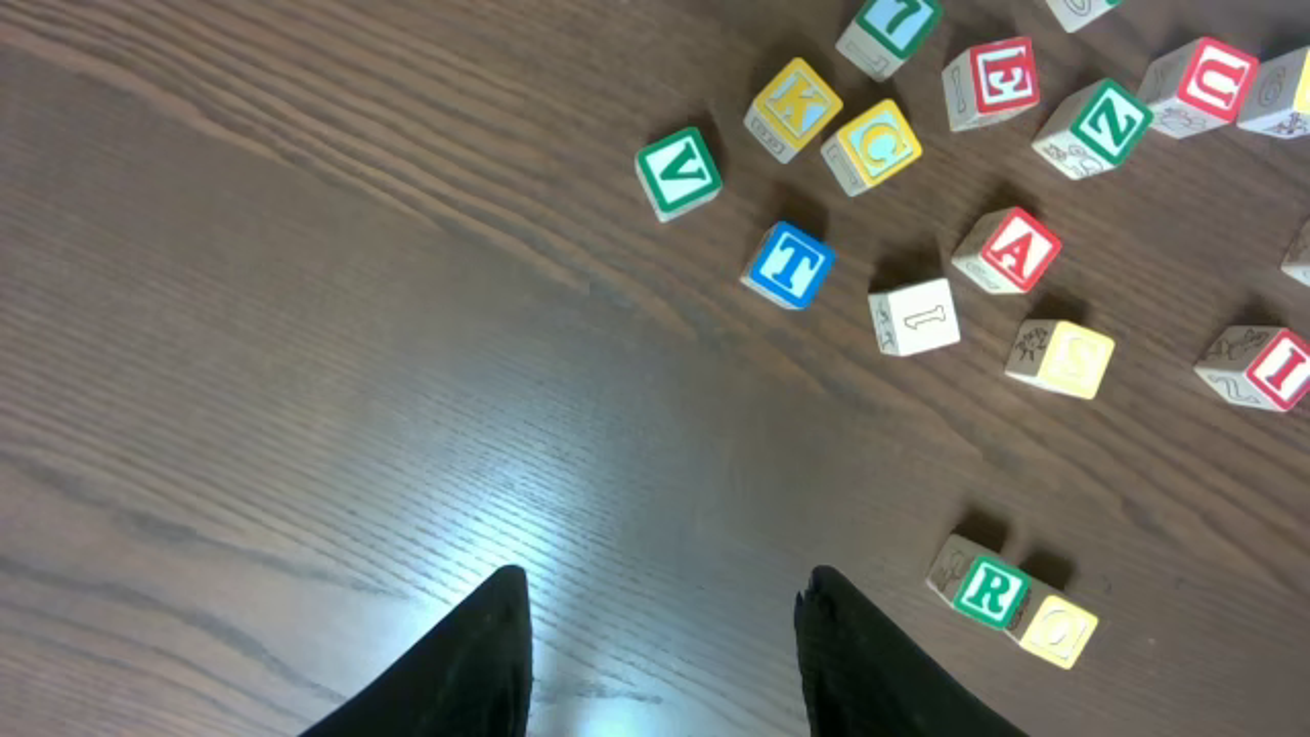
Toward the yellow block at x=799, y=103, the blue-framed cube at x=789, y=267 needs a camera-frame move of 0.4 cm to the right, 7.2 cm up and 0.6 cm back.
Measured along the camera's axes, the move that sends the green-framed cube at x=680, y=177 to where the blue-framed cube at x=789, y=267 is comes to 4.9 cm to the right, 3.9 cm down and 0.5 cm forward.
